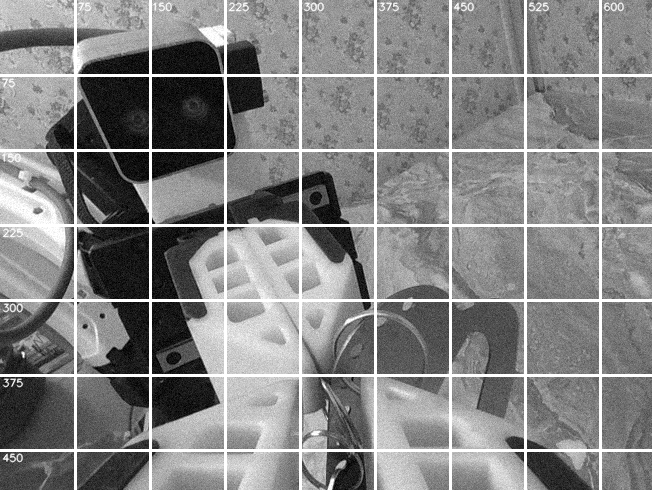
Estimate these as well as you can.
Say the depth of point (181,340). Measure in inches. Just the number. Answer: 6.5
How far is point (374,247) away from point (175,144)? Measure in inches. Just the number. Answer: 19.3
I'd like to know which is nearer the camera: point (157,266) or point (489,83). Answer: point (157,266)
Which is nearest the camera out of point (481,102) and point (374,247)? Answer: point (374,247)
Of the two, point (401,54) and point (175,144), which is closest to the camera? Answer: point (175,144)
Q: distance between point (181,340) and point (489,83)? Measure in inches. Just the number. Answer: 31.8
